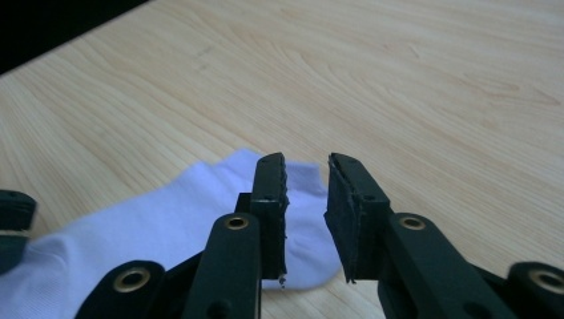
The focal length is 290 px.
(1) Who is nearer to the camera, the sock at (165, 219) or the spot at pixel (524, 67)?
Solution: the sock at (165, 219)
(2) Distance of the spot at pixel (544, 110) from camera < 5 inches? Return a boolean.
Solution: false
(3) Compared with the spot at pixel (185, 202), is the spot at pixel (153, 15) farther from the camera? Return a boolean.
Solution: true
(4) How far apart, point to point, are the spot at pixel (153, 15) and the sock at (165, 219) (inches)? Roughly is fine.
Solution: about 11 inches
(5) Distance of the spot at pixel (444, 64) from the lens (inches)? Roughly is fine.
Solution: about 9 inches
